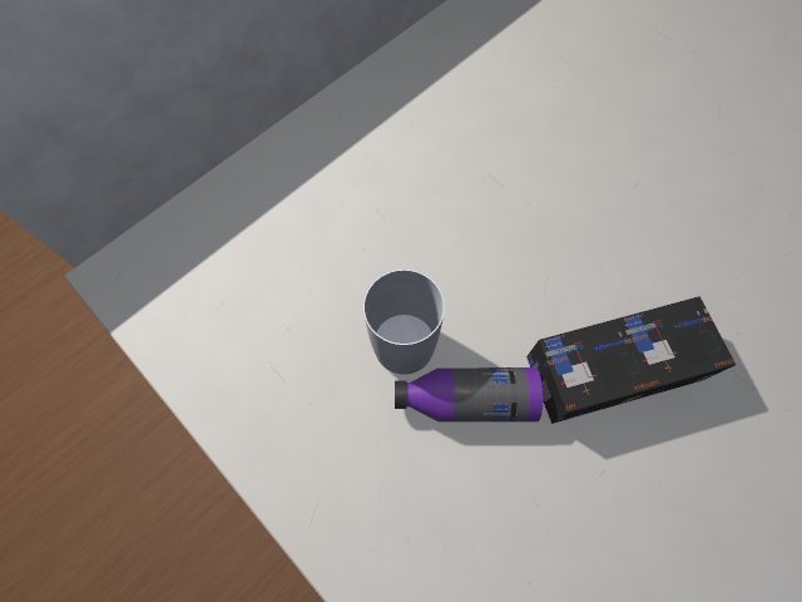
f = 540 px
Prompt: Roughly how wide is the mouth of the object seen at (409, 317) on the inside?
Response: 0.076 meters

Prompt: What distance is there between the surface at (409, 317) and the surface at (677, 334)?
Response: 0.290 meters

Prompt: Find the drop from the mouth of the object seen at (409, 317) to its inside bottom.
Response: 0.114 meters

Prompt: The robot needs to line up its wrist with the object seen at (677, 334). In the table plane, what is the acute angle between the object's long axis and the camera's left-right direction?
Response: 15°

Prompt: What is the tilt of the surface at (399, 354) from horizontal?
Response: 89°

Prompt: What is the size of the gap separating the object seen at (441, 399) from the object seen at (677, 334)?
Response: 0.005 meters

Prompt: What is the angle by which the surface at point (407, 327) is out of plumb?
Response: 90°

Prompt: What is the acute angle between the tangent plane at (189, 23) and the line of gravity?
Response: 0°

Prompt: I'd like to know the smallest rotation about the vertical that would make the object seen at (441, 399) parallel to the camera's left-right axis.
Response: 0°

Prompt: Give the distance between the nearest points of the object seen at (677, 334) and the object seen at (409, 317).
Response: 0.104 meters

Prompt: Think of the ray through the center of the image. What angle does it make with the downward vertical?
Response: 22°

